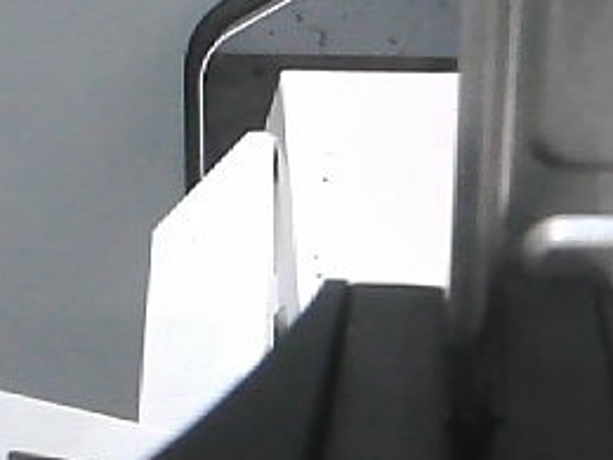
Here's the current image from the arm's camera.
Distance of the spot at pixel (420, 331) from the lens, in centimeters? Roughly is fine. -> 12 centimeters
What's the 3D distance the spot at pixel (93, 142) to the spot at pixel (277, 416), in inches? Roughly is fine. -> 36 inches
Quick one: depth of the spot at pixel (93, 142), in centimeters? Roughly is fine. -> 100 centimeters
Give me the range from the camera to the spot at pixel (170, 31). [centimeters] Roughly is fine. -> 96 centimeters
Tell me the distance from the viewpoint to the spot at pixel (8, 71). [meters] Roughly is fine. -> 0.98 meters
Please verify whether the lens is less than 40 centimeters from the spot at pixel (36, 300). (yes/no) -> no
